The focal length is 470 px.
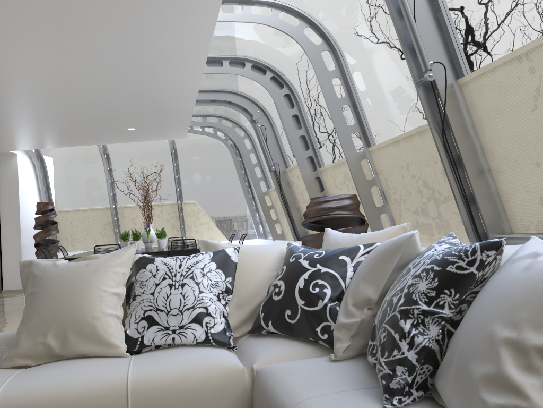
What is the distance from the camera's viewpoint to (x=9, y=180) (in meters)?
9.93

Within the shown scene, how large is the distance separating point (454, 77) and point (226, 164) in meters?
7.97

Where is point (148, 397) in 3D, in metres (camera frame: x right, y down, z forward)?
(-0.46, 0.73, 1.77)

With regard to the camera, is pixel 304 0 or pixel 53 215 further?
pixel 53 215

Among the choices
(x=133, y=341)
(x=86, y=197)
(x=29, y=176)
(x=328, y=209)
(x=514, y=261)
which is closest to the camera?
(x=514, y=261)

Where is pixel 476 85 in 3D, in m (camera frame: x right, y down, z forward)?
(1.35, -0.78, 3.08)

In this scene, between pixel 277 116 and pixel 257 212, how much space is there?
4088mm

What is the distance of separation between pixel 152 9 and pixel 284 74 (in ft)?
8.23

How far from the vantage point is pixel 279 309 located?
7.08ft

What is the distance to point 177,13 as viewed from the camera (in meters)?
4.09

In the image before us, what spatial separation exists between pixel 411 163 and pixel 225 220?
295 inches

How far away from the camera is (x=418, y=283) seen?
1399 mm

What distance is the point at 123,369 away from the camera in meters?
1.87

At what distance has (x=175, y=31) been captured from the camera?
4.45 m

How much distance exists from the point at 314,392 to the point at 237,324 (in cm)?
90

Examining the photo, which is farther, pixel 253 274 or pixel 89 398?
pixel 253 274

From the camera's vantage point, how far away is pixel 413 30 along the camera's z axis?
125 inches

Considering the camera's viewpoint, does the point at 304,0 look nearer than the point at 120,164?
Yes

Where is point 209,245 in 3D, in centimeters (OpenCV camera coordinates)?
(-34, 23, 257)

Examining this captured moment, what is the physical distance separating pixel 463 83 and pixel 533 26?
2.03 ft

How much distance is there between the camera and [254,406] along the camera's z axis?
71.1 inches

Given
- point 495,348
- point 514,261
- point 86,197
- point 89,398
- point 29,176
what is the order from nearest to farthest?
point 495,348 < point 514,261 < point 89,398 < point 29,176 < point 86,197

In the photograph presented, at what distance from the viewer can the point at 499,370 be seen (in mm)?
963
